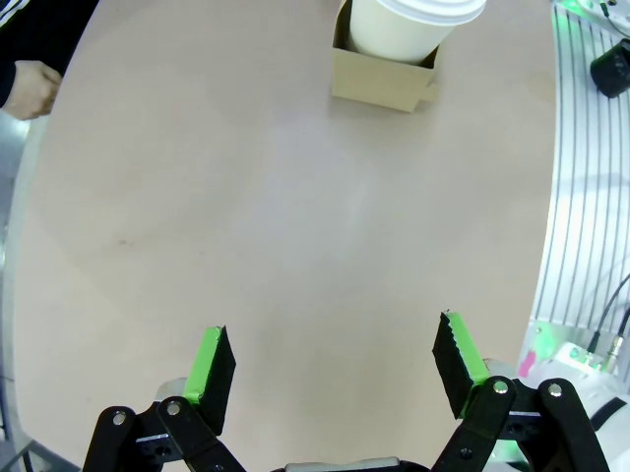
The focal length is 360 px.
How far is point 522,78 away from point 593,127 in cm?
29.7

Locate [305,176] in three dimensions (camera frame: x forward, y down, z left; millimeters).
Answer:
(338, -62, 9)

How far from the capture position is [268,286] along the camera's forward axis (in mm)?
338

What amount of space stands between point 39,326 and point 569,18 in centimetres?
103.9

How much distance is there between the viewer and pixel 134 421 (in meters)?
0.088

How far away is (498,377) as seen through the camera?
0.302 feet

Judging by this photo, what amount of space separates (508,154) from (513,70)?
0.106 meters

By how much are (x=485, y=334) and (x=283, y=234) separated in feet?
0.752

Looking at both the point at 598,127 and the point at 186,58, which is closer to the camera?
the point at 186,58

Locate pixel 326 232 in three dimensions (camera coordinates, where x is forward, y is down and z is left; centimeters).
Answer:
(33.6, -0.8, -1.1)

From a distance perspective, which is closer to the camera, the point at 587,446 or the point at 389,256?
the point at 587,446

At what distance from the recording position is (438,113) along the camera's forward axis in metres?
0.333

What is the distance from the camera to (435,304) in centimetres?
33.1

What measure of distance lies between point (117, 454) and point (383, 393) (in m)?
0.299

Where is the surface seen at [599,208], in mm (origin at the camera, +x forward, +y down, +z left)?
(468, -55, -484)

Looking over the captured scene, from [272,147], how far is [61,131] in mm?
279

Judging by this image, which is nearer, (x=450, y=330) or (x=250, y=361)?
(x=450, y=330)

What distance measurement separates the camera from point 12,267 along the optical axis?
119.0 centimetres

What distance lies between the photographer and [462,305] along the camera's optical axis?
330 millimetres

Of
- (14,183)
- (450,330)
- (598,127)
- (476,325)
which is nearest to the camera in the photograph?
(450,330)

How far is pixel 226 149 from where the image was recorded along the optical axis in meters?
0.341

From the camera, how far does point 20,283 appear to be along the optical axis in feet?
1.156

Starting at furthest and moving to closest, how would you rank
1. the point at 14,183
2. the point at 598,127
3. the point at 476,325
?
the point at 14,183
the point at 598,127
the point at 476,325
